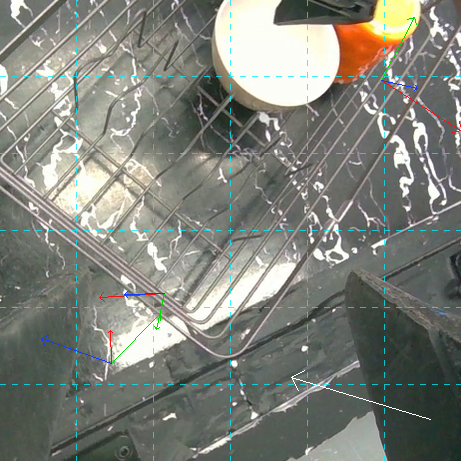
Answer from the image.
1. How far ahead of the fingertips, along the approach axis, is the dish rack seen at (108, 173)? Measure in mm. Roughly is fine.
209 millimeters.
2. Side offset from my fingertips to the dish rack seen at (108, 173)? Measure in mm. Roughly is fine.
Left by 103 millimeters.
